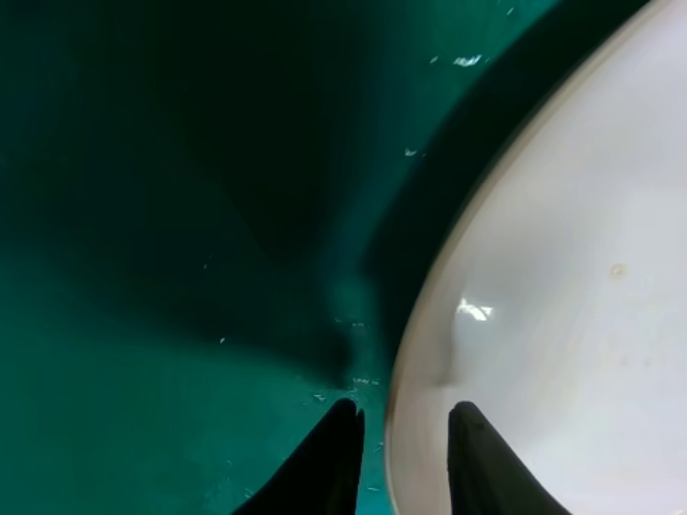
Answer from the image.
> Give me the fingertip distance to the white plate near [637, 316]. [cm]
My estimate: 7.2 cm.
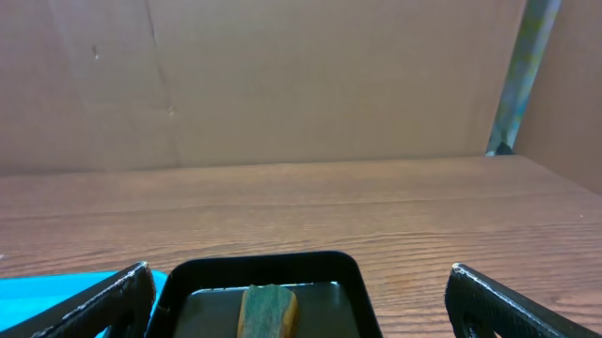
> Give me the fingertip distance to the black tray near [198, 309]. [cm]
My estimate: 25.2 cm.
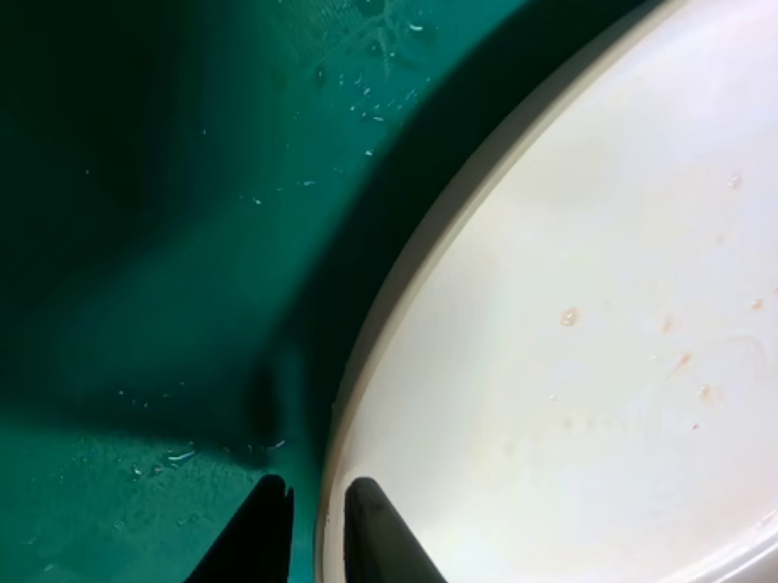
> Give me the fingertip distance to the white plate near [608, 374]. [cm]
My estimate: 7.1 cm.
